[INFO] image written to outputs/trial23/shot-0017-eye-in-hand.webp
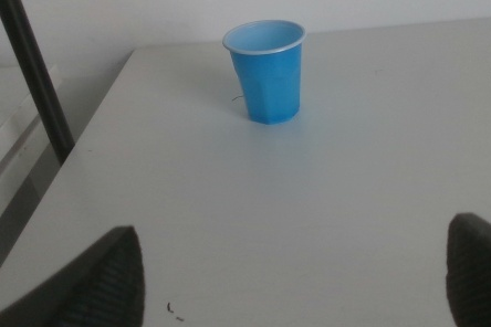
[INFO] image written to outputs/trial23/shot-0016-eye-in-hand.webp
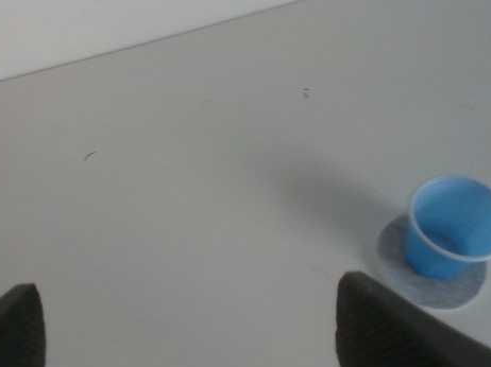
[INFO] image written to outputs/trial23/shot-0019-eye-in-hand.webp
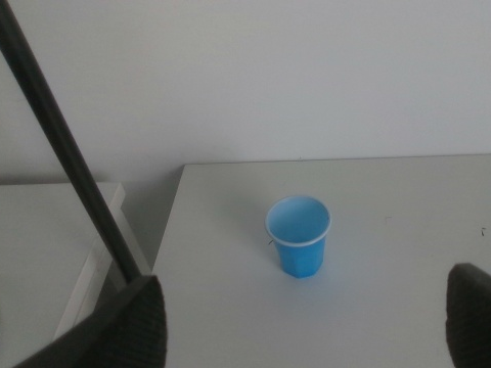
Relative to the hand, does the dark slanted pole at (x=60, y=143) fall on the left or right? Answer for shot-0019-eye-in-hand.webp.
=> left
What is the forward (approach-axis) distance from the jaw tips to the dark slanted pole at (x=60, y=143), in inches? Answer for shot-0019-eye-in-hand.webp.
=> 11.7in forward.
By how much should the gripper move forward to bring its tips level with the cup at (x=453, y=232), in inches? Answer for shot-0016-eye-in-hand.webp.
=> Around 10.2in forward.
